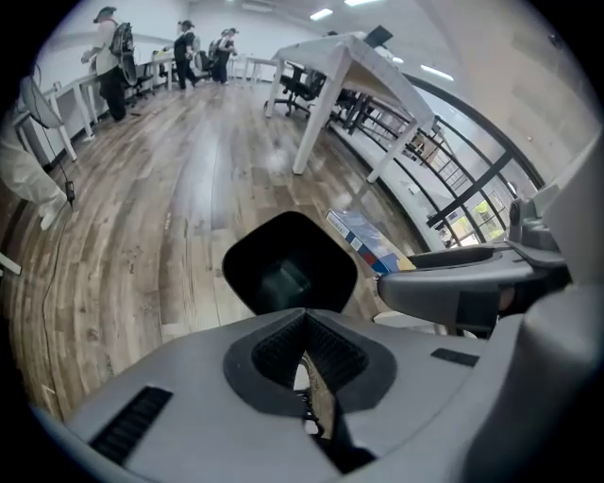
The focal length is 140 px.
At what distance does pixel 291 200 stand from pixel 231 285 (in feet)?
1.858

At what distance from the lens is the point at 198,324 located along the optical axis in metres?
0.334

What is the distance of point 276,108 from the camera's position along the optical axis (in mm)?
1513

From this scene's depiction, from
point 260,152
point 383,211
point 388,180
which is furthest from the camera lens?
point 388,180

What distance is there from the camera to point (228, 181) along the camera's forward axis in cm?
63.8

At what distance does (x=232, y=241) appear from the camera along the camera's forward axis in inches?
19.69

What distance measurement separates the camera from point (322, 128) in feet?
5.060

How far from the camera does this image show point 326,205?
770 mm

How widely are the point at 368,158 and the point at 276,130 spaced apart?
926mm

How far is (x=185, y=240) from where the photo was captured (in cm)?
44.0

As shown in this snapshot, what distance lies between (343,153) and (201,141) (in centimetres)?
125.3

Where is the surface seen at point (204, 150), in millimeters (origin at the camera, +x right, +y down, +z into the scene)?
(-618, -549, 698)

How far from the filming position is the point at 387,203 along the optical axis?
1.051m

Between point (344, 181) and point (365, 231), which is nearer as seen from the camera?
point (365, 231)

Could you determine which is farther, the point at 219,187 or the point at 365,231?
the point at 219,187

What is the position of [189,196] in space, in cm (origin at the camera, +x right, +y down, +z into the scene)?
(-51.3, -18.8, 52.5)

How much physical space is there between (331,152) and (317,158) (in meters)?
0.273

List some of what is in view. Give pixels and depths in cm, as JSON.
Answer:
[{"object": "trash bin", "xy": [325, 246], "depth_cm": 33.6}]
